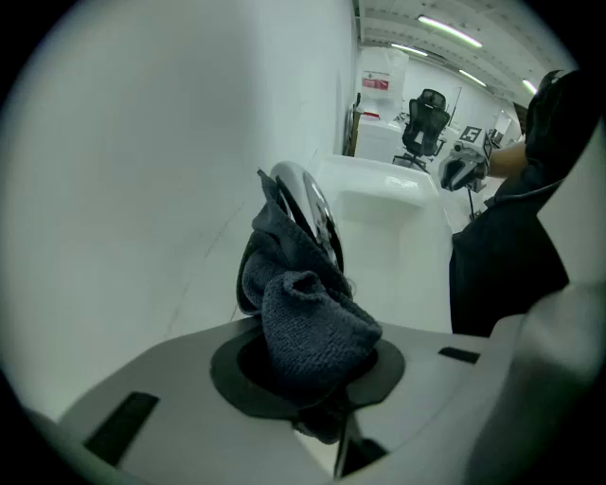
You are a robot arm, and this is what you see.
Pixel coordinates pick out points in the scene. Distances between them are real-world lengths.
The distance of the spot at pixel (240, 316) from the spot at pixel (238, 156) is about 11.8 inches.
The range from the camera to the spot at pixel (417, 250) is 16.9 inches.
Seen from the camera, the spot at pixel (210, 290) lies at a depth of 7.2 inches.
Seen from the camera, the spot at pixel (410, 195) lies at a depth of 18.0 inches.
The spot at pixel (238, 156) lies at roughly 7.0 inches from the camera.
